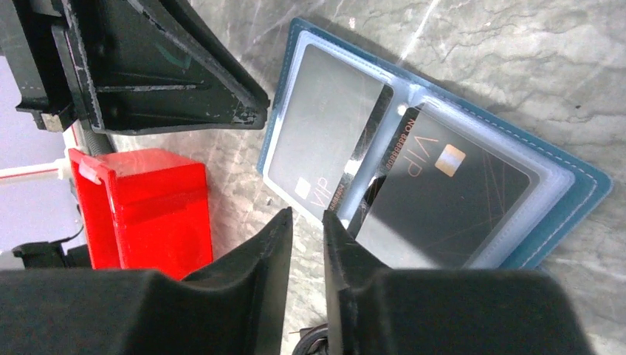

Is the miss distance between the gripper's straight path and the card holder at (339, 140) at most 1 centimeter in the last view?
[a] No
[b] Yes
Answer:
a
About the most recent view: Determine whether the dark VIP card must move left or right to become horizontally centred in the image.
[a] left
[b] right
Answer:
a
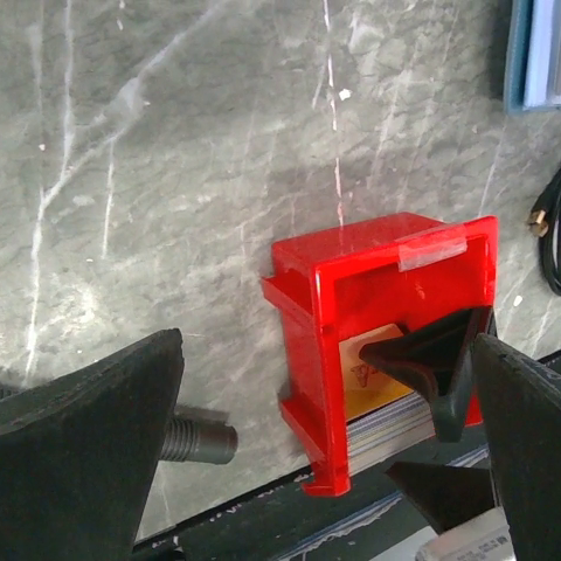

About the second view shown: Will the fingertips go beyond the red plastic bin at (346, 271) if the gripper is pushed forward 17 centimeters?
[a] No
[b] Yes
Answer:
b
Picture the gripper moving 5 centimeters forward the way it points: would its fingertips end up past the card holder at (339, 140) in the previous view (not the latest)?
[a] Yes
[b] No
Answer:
a
